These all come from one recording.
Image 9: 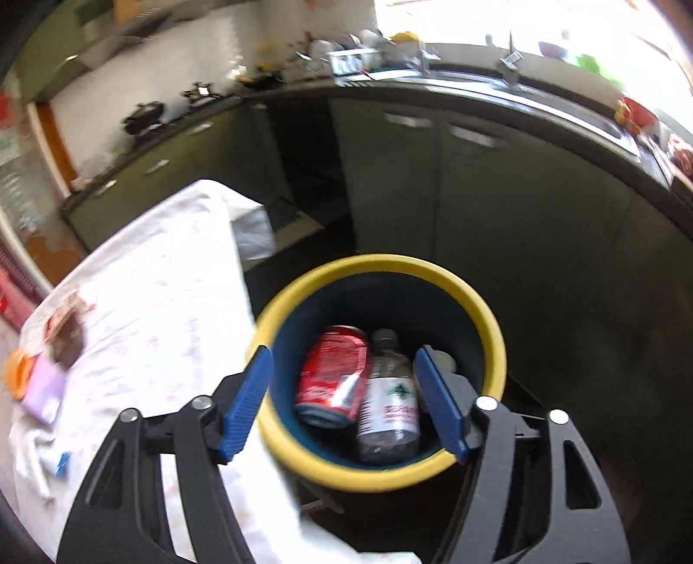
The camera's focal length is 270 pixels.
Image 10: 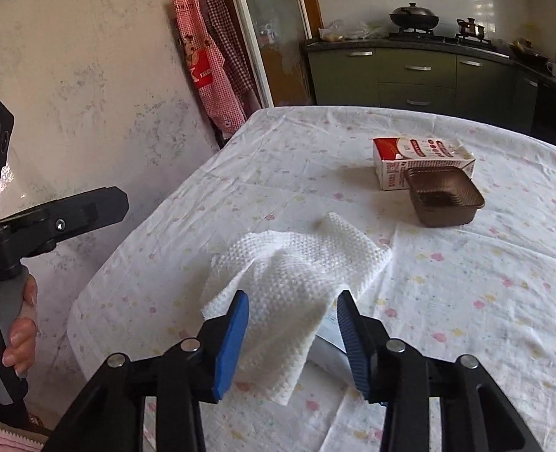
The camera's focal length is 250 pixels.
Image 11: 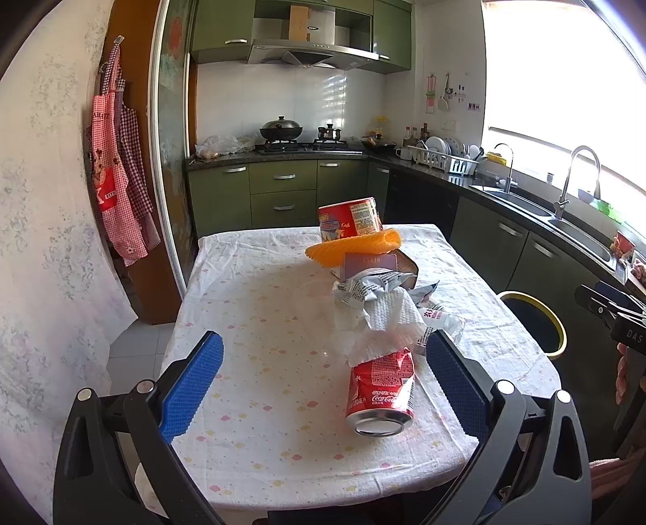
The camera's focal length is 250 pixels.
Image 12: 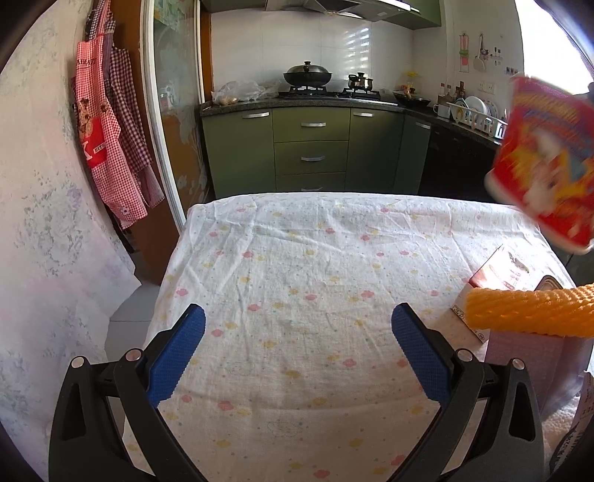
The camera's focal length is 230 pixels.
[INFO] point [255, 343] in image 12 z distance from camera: 15.8 cm.
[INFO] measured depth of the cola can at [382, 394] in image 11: 19.8 cm.
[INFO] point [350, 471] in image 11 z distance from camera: 18.0 cm.
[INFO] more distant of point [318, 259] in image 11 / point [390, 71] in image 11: Point [390, 71] in image 11.
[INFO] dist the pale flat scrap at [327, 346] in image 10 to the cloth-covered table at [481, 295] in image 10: 12.9 cm.
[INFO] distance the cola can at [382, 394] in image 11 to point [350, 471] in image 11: 9.1 cm.
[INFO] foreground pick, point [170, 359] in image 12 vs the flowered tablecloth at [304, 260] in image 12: Point [170, 359] in image 12.
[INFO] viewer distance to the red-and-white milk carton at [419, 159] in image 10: 22.2 cm.
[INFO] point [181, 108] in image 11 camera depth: 119.8 cm.
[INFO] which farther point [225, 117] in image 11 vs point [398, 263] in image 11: Point [225, 117] in image 11.
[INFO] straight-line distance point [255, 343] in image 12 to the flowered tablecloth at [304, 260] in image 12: 9.6 cm.
